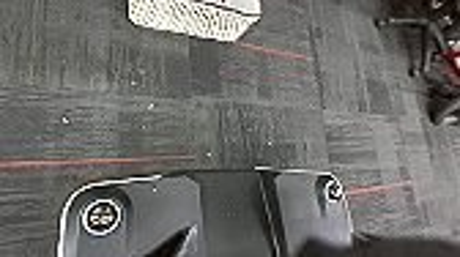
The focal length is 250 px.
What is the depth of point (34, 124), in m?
0.61
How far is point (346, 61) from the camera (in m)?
1.29
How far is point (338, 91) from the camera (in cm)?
121.1
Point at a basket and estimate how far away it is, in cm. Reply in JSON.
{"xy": [195, 15], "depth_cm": 77.1}
